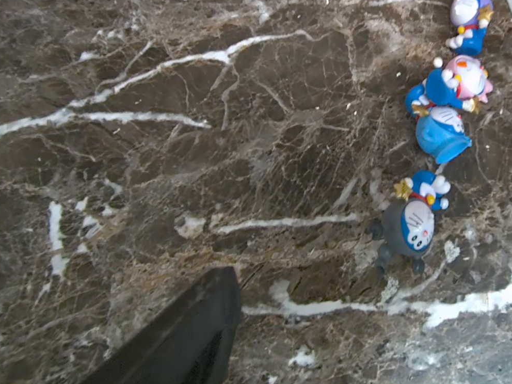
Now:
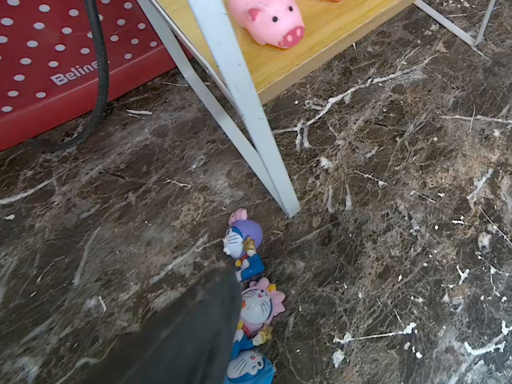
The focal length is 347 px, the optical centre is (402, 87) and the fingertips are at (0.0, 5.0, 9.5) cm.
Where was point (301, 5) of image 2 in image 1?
out of view
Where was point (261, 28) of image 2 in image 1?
out of view
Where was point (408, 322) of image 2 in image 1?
out of view
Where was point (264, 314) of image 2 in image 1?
[478, 88]
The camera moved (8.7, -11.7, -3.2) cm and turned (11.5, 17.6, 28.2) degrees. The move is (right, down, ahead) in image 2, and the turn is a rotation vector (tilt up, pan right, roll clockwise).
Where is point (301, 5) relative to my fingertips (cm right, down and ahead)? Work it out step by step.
Same point in image 1: out of view, so can't triangulate
Depth by eye ≈ 23.1 cm
Right of the camera ≈ -6.7 cm
Down from the camera ≈ -5.1 cm
Offset = (right, down, depth) - fingertips = (-6.7, -5.1, 23.1) - (0.0, 5.0, 9.5) = (-6.7, -10.1, 13.6) cm
Between the fingers? no
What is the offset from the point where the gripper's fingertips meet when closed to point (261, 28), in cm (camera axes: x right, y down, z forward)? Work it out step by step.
Same point in image 1: out of view, so can't triangulate
Depth by eye ≈ 19.4 cm
Right of the camera ≈ -7.8 cm
Down from the camera ≈ -3.1 cm
Offset = (right, down, depth) - fingertips = (-7.8, -3.1, 19.4) - (0.0, 5.0, 9.5) = (-7.8, -8.1, 9.9) cm
Between the fingers? no
